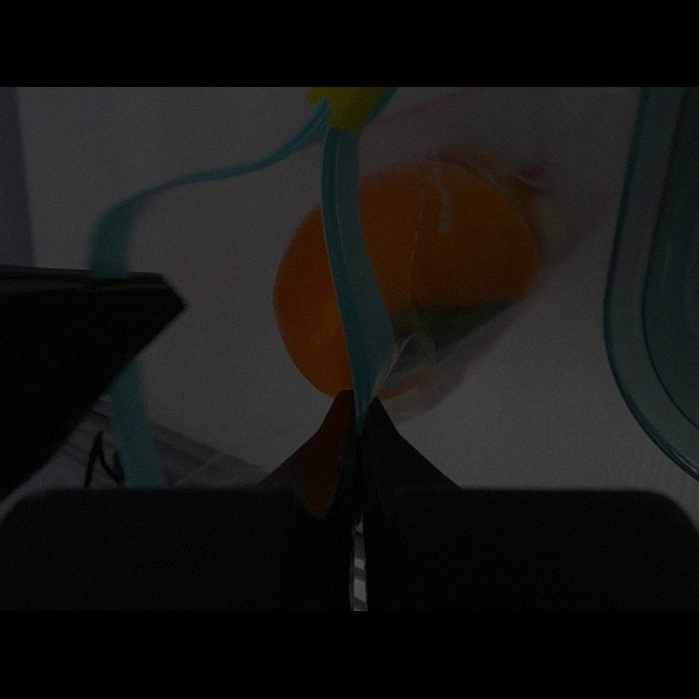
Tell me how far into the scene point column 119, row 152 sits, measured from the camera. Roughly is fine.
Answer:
0.48 m
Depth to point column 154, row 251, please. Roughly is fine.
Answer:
0.48 m
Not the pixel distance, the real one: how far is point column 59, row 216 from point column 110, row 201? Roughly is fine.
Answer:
0.11 m
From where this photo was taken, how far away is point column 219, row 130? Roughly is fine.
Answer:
0.40 m
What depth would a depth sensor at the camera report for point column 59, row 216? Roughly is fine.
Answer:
0.57 m
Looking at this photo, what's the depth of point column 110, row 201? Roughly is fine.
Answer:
0.50 m
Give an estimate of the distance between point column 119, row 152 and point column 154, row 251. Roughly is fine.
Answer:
0.10 m
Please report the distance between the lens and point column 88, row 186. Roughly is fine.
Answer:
0.52 m
